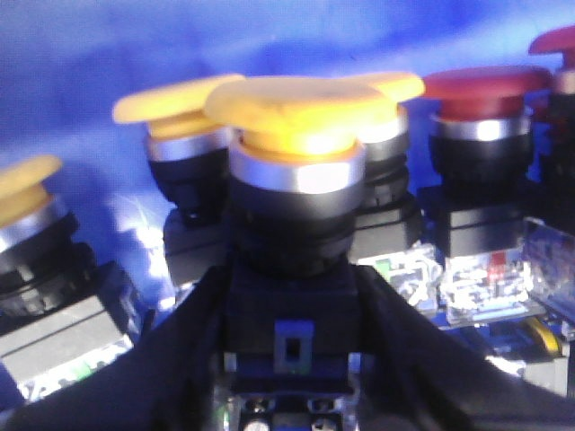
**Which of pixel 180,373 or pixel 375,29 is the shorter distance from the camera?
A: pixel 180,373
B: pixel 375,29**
A

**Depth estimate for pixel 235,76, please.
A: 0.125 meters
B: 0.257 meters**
A

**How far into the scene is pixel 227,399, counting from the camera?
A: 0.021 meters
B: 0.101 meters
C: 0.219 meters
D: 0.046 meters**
B

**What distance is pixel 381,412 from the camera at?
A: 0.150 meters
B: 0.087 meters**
B

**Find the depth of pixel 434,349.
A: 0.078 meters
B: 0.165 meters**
A

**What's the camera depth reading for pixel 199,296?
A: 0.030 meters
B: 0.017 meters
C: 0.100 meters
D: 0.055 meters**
C

